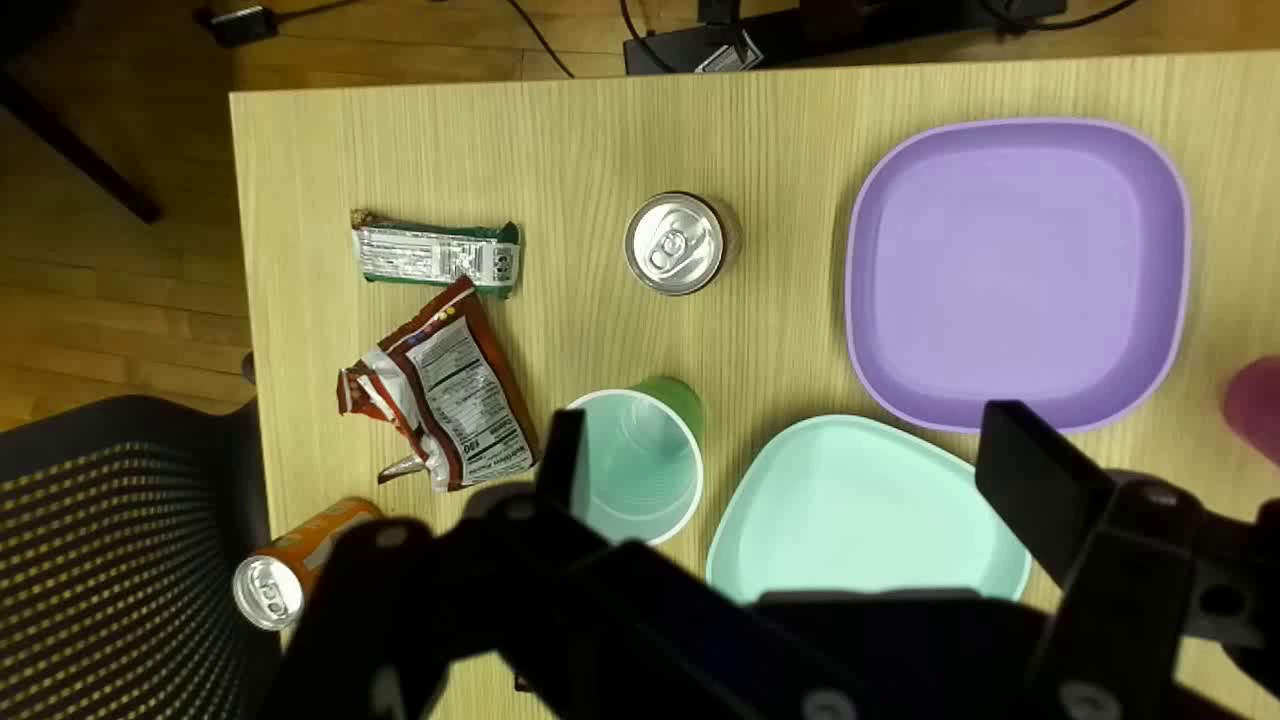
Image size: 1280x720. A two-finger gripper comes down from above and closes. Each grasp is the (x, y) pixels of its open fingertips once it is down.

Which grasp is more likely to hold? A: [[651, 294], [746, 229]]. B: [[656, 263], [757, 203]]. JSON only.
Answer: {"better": "A", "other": "finger_hits_object"}

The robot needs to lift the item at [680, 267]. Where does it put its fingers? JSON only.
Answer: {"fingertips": [[674, 174], [694, 307]]}

